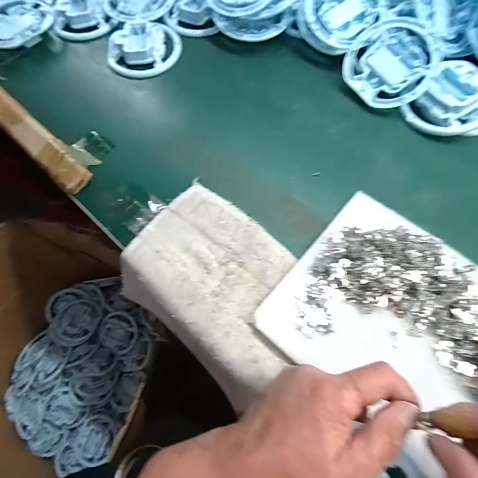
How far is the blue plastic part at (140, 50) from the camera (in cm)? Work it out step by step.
Opposite edges: (107, 49), (182, 49)
True span: about 10.3 cm
Span in the image = 182 - 107 = 75 px
Focal length: about 300 px
Distance = focal length * true span / span in the image = 300 * 10.3 / 75 = 41.2 cm
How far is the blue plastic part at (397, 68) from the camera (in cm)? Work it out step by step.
Opposite edges: (357, 95), (426, 29)
True span: about 11.8 cm
Span in the image = sqrt((426 - 357)^2 + (95 - 29)^2) = 95 px
Distance = focal length * true span / span in the image = 300 * 11.8 / 95 = 37.3 cm
